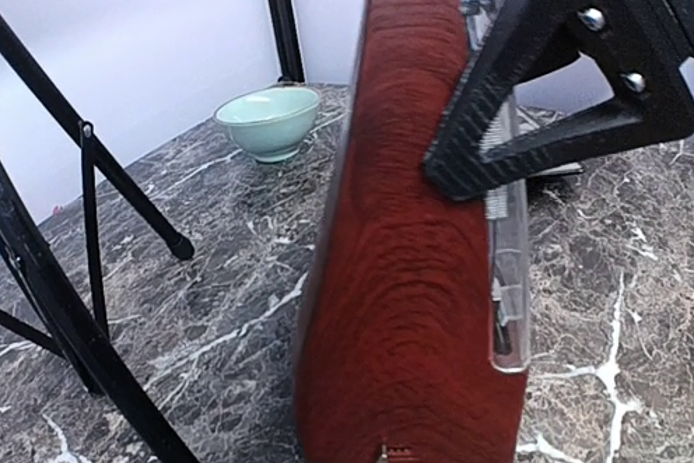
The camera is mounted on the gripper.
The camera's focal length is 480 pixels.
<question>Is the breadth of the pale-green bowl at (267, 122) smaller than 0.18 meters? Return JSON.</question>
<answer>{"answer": true}</answer>
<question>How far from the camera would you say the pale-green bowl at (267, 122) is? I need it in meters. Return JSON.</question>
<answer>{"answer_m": 0.457}</answer>
